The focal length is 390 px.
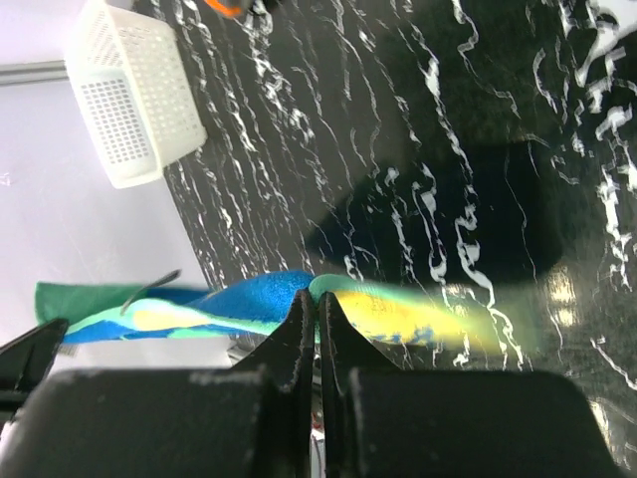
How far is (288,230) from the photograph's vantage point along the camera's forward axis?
0.579 metres

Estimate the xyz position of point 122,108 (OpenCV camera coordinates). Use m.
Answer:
(-0.425, -0.288, 0.822)

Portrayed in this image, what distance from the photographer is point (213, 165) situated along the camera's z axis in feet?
2.232

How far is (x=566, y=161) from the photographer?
27.4cm

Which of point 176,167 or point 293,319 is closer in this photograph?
point 293,319

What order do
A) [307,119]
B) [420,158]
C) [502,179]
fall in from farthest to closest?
[307,119] > [420,158] > [502,179]

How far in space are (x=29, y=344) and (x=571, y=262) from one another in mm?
527

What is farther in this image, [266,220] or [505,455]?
[266,220]

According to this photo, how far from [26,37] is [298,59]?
0.559 metres

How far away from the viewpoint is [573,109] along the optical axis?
259 mm

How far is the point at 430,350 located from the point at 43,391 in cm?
45.5

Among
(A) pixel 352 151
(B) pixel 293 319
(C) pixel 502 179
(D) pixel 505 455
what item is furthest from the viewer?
(A) pixel 352 151

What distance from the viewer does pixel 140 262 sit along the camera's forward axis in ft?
2.908

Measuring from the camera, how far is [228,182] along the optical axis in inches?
26.03

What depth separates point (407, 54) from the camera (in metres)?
0.334

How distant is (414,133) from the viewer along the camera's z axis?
1.175 feet

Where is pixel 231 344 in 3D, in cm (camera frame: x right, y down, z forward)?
(-23.3, 25.7, 99.4)

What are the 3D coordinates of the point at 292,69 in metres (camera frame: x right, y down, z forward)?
(-0.035, -0.200, 0.447)

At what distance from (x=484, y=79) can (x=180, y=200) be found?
2.352 feet

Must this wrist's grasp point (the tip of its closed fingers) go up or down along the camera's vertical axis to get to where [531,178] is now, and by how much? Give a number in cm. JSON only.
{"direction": "up", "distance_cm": 6.9}

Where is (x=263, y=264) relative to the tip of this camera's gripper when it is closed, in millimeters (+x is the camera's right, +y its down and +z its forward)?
(-101, 17, 529)

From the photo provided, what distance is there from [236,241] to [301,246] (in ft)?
0.660

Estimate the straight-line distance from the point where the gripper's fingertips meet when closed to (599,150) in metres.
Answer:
0.231

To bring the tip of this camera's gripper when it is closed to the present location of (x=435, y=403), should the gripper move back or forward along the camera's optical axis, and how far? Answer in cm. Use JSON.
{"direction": "back", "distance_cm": 11.6}

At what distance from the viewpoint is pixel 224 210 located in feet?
2.344

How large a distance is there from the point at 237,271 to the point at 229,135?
0.281 m
